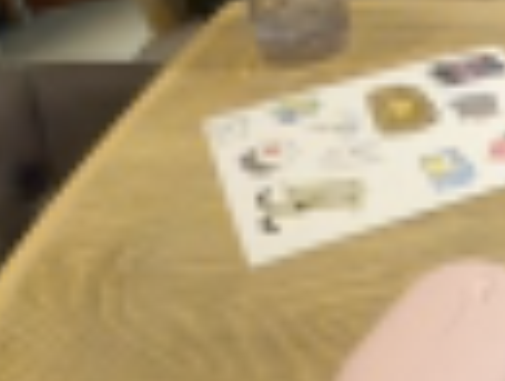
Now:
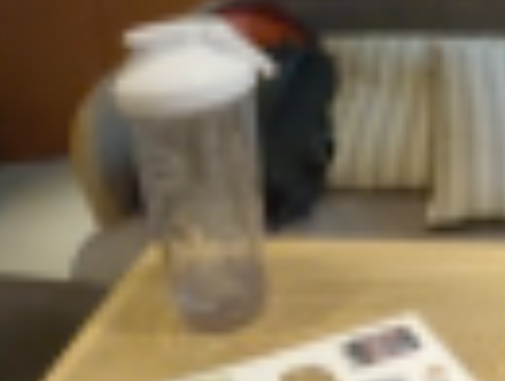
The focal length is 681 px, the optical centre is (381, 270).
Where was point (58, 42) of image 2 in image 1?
out of view
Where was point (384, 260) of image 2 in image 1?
[463, 8]
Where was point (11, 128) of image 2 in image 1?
out of view
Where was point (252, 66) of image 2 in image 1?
out of view
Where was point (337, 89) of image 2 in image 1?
out of view
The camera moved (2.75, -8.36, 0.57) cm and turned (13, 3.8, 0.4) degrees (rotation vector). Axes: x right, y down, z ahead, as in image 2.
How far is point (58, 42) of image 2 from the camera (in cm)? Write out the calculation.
Same point in image 1: out of view, so can't triangulate
Depth ≈ 298.6 cm
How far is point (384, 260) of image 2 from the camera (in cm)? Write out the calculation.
Same point in image 1: (463, 8)
Lens distortion: too large to triangulate
Depth ≈ 57.0 cm
